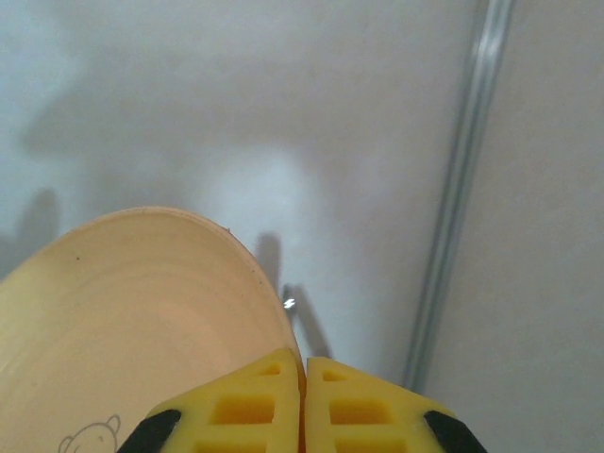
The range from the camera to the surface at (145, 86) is 495 millimeters.
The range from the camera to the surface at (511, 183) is 506 millimeters.
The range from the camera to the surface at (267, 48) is 501 millimeters.
